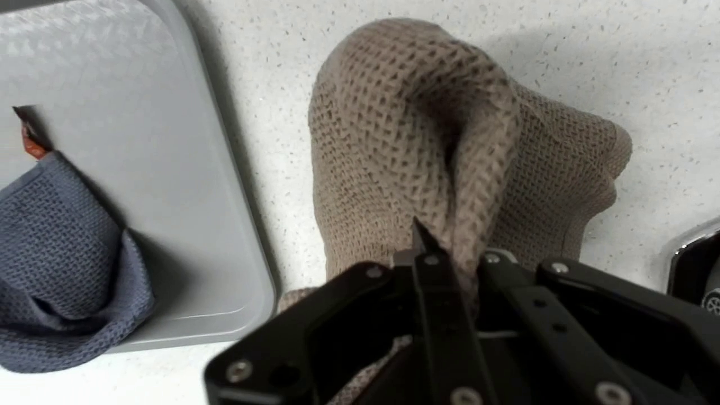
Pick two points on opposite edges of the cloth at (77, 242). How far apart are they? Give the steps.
Physical size ≈ 14.6 cm
Edge pixels: (77, 172), (77, 365)
Size in the image = 365 − 172 = 193 px
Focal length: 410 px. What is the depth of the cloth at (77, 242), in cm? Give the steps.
Distance from the camera = focal length × physical size ÷ size in the image = 410 × 14.6 ÷ 193 = 31.0 cm
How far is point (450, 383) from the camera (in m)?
0.072
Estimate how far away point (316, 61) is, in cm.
28.1
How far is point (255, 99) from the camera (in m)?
0.294
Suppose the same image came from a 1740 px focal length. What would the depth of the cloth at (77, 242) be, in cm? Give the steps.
Distance from the camera = focal length × physical size ÷ size in the image = 1740 × 14.6 ÷ 193 = 131.6 cm
